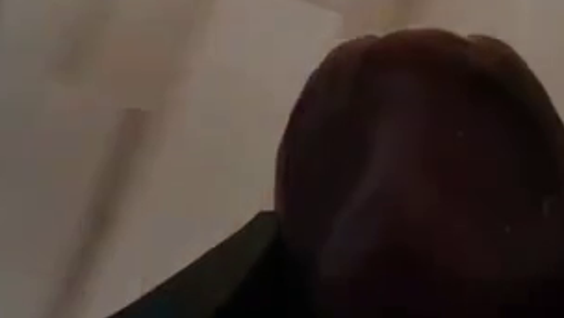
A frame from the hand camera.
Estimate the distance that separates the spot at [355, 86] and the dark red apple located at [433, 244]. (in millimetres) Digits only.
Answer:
31
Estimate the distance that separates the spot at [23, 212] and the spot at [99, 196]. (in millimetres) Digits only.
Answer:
26
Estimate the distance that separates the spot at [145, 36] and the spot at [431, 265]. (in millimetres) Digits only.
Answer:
146
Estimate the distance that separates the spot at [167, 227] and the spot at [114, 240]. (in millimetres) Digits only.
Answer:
18
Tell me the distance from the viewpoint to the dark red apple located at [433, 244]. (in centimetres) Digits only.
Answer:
8.2
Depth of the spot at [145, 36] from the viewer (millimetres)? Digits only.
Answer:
201
